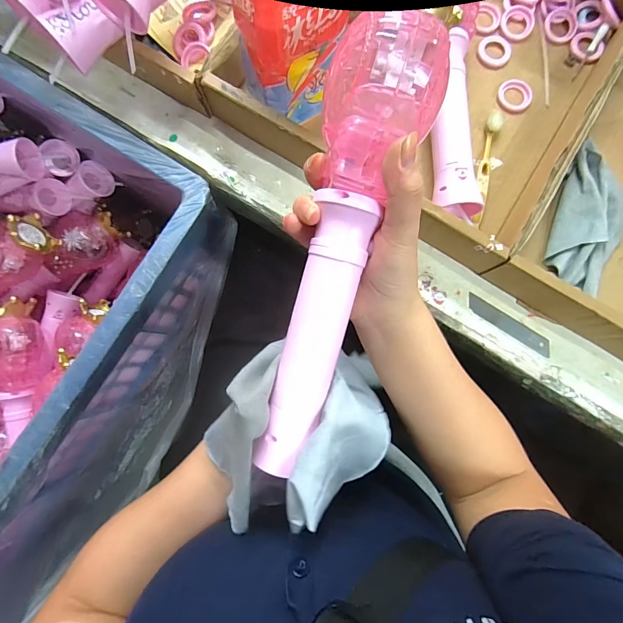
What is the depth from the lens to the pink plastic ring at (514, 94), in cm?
39.6
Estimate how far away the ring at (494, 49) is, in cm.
40.5
